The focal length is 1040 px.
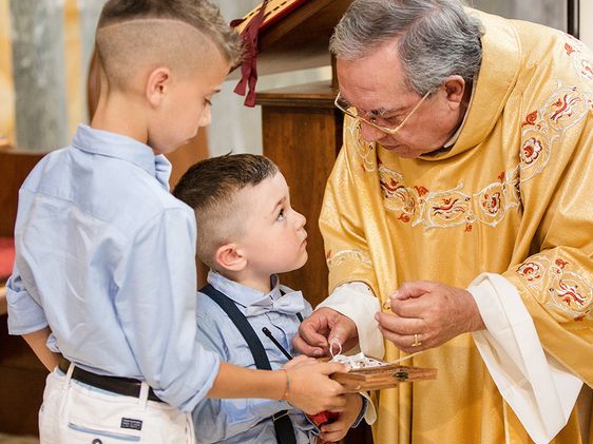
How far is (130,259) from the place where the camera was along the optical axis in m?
1.84

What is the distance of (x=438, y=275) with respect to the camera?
272 centimetres

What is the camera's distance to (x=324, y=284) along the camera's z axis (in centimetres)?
315

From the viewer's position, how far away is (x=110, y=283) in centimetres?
191

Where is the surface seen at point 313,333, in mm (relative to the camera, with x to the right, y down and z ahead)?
(41, 261, 2410)

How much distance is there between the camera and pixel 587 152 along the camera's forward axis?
249 centimetres

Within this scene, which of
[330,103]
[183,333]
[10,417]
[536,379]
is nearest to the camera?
[183,333]

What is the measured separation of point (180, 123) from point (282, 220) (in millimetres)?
553

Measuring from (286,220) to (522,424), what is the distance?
30.1 inches

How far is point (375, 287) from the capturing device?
109 inches

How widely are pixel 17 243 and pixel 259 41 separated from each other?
1120 millimetres

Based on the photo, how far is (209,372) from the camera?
1928 mm

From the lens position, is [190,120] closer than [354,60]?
Yes

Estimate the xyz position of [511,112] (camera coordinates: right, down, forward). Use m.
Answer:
(0.54, -0.27, 2.58)

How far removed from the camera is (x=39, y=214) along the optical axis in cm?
197

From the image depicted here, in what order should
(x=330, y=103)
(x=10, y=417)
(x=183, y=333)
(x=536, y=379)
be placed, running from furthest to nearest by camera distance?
(x=10, y=417), (x=330, y=103), (x=536, y=379), (x=183, y=333)

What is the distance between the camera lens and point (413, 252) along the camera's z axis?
2.78m

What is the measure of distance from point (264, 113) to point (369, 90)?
714 millimetres

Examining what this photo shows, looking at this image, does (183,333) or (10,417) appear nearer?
(183,333)

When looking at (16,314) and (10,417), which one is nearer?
(16,314)

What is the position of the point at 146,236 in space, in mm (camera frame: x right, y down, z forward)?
(-265, 26, 1827)

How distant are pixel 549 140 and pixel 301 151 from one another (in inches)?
33.8

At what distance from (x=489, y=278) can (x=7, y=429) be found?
2746 millimetres
